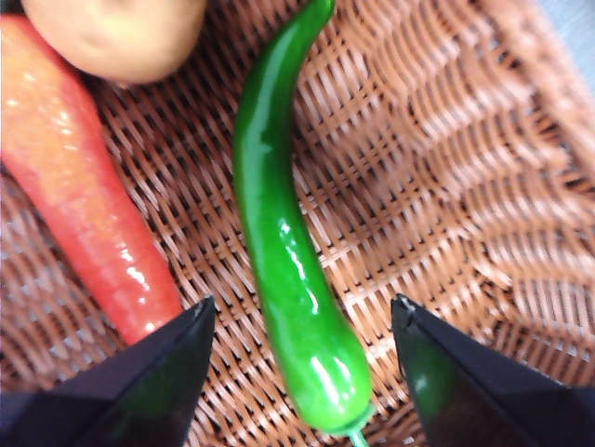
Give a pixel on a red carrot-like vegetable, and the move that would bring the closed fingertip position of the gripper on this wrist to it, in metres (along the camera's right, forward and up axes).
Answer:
(79, 196), offset (-0.075, 0.008, 0.036)

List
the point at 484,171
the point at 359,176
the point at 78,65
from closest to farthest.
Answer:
the point at 78,65 → the point at 484,171 → the point at 359,176

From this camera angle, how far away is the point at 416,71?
0.15 meters

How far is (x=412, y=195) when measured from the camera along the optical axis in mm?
177

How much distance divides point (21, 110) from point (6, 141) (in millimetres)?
11

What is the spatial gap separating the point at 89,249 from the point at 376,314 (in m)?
0.10

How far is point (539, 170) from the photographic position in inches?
5.38

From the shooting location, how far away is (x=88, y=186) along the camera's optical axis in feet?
0.47

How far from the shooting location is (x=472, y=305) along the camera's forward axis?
0.18 meters

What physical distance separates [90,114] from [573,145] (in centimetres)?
15.5

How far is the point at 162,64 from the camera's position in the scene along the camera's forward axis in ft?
0.44

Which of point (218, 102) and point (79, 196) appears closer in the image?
point (79, 196)

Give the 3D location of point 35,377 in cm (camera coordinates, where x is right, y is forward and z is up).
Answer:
(-11.2, 17.7, -6.4)

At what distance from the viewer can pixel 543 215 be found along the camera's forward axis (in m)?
0.14

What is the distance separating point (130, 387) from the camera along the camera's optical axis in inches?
2.57

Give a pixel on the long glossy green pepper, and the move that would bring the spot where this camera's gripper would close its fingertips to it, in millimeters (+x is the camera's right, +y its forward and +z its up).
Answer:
(284, 250), offset (-7, 14, 18)

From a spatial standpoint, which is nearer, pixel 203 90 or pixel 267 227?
pixel 267 227

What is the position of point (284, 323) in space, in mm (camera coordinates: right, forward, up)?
(-7, 147, -35)

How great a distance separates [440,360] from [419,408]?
0.64 inches

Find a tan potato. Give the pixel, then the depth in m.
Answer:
(117,33), 0.122 m
